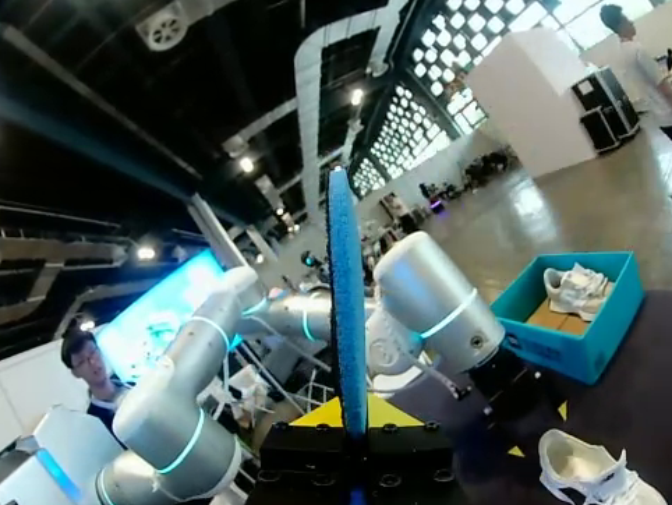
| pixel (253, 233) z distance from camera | 7.97 metres |
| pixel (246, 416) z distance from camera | 3.60 metres |
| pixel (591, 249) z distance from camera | 1.91 metres |
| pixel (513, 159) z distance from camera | 6.00 metres |
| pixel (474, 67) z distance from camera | 4.71 metres |
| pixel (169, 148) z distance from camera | 4.98 metres |
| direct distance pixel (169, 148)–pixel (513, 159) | 7.69 metres |
